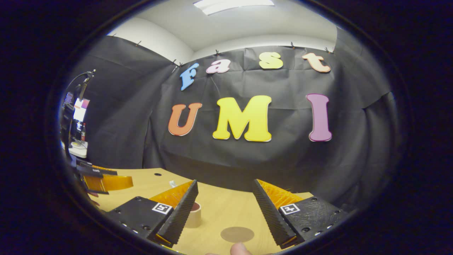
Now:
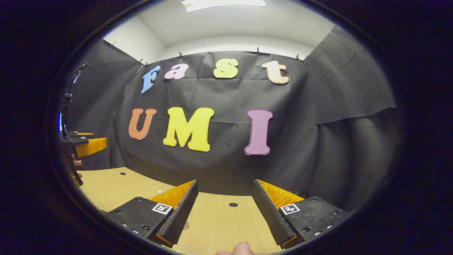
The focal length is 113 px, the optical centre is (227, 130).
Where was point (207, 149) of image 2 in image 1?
[268, 139]
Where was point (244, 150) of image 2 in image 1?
[308, 137]
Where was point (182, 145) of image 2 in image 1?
[237, 137]
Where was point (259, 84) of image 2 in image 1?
[306, 73]
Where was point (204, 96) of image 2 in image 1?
[256, 85]
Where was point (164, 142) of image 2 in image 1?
[214, 136]
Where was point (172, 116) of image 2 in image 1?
[223, 107]
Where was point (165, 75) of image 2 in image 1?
[207, 70]
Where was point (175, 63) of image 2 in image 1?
[214, 60]
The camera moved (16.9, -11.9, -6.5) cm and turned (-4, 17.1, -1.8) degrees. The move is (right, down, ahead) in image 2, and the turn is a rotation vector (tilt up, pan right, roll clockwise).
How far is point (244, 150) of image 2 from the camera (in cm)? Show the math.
In image 1: (308, 137)
Lens distortion: too large to triangulate
Depth ≈ 66.1 cm
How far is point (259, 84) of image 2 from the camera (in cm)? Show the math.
In image 1: (306, 73)
Lens distortion: too large to triangulate
Depth ≈ 76.7 cm
